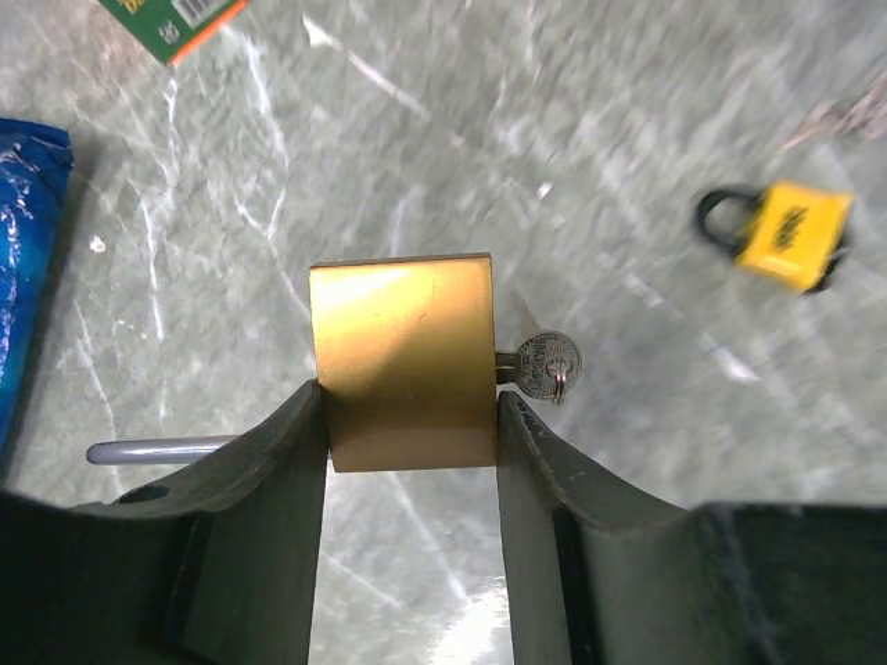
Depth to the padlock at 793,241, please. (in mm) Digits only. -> 260
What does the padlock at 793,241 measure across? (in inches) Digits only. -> 1.8
